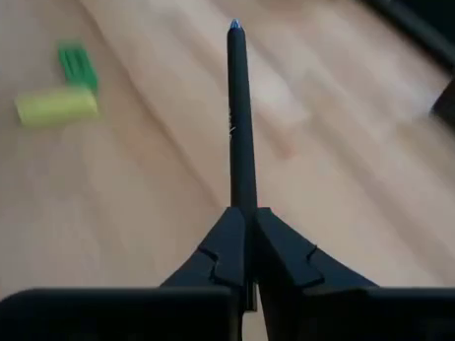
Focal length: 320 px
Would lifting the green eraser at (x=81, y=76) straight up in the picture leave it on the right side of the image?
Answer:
no
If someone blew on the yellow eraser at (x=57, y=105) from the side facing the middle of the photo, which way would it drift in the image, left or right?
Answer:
left
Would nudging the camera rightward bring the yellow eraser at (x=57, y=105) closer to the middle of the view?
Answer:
no
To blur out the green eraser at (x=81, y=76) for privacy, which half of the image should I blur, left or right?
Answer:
left
